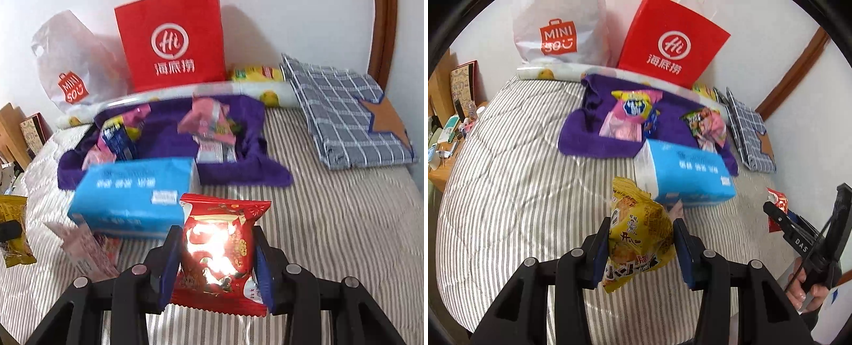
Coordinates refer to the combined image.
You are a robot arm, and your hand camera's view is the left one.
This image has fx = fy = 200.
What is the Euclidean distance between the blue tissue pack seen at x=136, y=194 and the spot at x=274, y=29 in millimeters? 519mm
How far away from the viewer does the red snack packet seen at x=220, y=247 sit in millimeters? 92mm
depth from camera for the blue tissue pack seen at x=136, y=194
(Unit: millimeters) 201mm
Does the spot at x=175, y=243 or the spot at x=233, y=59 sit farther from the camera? the spot at x=233, y=59
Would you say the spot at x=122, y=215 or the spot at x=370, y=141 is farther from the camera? the spot at x=370, y=141
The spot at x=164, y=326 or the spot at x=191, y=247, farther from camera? the spot at x=164, y=326
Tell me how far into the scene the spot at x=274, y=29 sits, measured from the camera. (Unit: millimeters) 418mm
